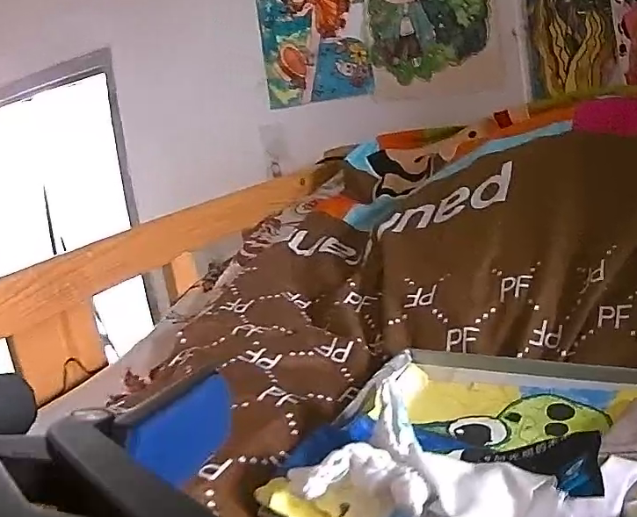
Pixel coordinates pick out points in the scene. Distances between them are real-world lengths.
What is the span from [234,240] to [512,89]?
575 millimetres

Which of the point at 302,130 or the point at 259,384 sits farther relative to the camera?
the point at 302,130

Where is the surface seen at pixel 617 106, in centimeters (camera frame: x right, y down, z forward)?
(38.8, -20.0, 77.5)

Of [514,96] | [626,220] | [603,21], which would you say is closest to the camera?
[626,220]

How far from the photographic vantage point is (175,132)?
1536 mm

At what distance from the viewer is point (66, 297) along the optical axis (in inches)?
26.53

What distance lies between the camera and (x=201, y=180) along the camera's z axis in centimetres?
153.3

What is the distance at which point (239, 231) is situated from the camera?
969mm

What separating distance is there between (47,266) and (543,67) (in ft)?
2.912

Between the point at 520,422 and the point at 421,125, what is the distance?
0.811 meters

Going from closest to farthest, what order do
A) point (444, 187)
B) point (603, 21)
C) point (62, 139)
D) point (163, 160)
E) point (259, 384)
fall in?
point (259, 384), point (444, 187), point (603, 21), point (163, 160), point (62, 139)

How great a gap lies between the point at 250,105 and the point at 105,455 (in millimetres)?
1382

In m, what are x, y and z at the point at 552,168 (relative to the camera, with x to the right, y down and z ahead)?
(0.270, -0.104, 0.719)

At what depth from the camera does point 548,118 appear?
809 millimetres

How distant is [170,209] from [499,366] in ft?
3.879

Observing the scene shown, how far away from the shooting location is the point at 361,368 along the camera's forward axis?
24.46 inches

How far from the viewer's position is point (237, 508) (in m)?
0.438

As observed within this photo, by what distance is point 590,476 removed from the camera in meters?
0.345

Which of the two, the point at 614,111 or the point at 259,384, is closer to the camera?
the point at 259,384

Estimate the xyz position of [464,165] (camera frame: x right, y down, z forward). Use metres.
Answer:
(0.191, -0.123, 0.837)

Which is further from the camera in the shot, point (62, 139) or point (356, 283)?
point (62, 139)

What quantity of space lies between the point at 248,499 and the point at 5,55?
185.1 centimetres

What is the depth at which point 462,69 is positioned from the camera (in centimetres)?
116.1
